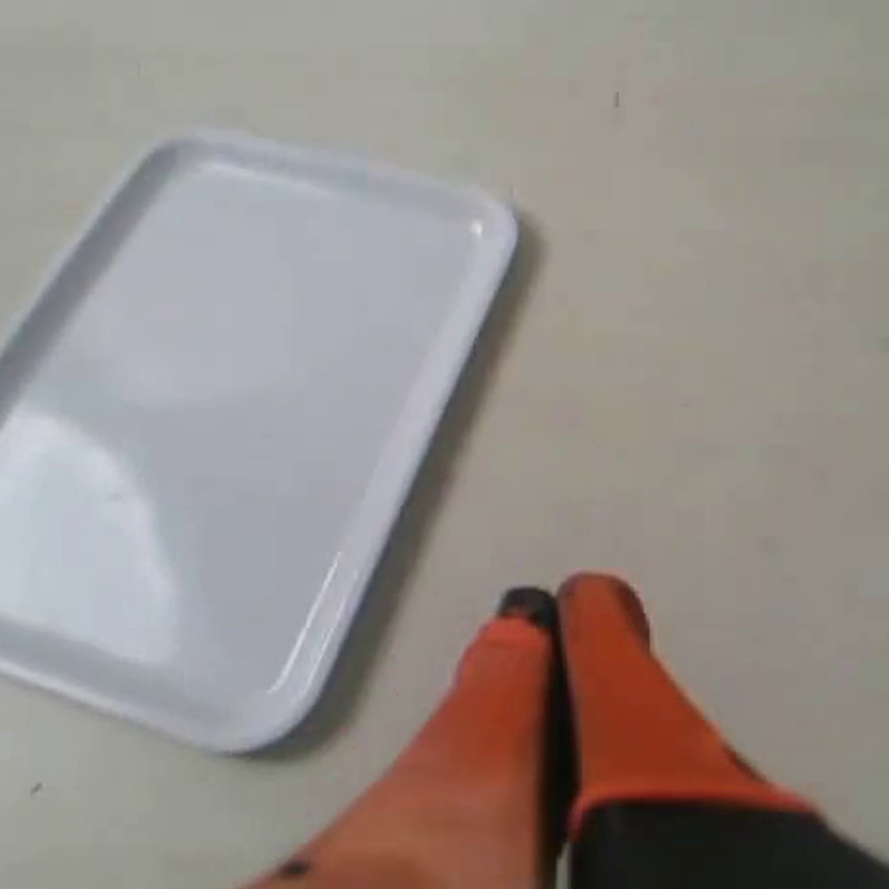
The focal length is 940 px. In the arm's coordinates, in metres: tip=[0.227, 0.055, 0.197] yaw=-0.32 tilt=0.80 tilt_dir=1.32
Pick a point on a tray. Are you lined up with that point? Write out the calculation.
Tray: pixel (179, 458)
Going straight down, the gripper lands at: (583, 785)
Gap right in the picture: about -0.165 m
Gap up in the picture: about 0.125 m
Picture right, in the arm's axes = (cos(yaw), sin(yaw)) = (cos(-0.32), sin(-0.32)) = (0.949, -0.315)
Picture up, in the arm's axes = (-sin(yaw), cos(yaw)) = (0.315, 0.949)
Move = gap right * picture right + gap up * picture up = -0.165 * (0.949, -0.315) + 0.125 * (0.315, 0.949) = (-0.117, 0.171) m
Target = tip + move = (0.227, 0.055) + (-0.117, 0.171) = (0.110, 0.226) m
Length of the move = sqrt((-0.117)^2 + 0.171^2) = 0.207 m
Lined up (within 0.02 m)? 0.207 >= 0.02, so no
